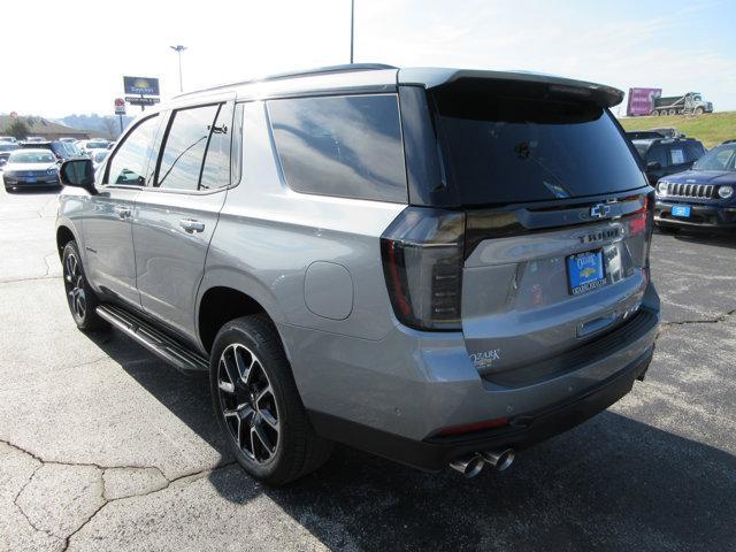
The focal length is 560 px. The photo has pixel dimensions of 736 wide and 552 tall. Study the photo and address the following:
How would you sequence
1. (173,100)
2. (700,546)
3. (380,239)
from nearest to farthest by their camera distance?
(380,239) < (700,546) < (173,100)

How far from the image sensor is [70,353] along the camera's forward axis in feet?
15.0

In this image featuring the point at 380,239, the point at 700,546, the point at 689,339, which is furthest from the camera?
the point at 689,339

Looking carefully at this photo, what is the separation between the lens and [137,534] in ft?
8.05

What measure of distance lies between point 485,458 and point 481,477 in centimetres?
90

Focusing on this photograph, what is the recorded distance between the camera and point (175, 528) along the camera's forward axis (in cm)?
249

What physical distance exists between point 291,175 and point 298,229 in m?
0.30

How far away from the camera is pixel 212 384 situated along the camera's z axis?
302 cm

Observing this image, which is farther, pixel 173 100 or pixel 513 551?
pixel 173 100

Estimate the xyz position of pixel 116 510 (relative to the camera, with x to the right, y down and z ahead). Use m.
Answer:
(-1.18, 1.10, 2.61)

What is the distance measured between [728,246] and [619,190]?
27.9 ft

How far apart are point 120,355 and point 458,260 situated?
3.56 metres

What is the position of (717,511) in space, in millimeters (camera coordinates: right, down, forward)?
(1651, 1113, 2627)

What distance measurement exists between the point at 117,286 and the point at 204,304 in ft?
4.54

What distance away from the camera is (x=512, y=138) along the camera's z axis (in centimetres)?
224

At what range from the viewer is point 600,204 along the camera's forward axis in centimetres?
238

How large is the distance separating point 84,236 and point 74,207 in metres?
0.33

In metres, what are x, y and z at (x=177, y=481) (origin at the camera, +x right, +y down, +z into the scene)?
(-0.97, 1.05, 2.83)

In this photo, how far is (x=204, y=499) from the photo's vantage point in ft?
8.84

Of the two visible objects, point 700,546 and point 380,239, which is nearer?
point 380,239

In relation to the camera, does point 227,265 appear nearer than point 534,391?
No

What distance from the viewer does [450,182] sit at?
1957 millimetres

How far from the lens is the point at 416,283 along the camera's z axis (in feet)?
6.35
